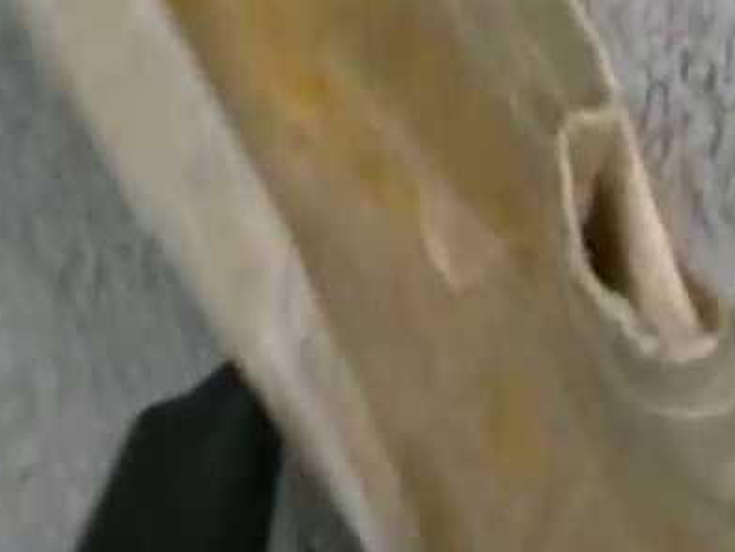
If you measured straight from the spot at 25,452 to the spot at 726,176 with a ruler, what would you get in centimeters?
11 centimeters
What's the distance from my viewpoint to the spot at 726,176 in centimeters?
14 centimeters
Can you tell how far the spot at 722,51 is from the camera in centimeters?
14 centimeters
What's the range from the camera to the spot at 69,342 in centimeters?
14 centimeters
So how far away from us is the spot at 661,159 in this picture in centimeters?
14 centimeters
is the spot at 670,81 further away than 5.8 centimeters from cam
yes
depth from camera for the spot at 25,452
Use centimeters.
14 centimeters
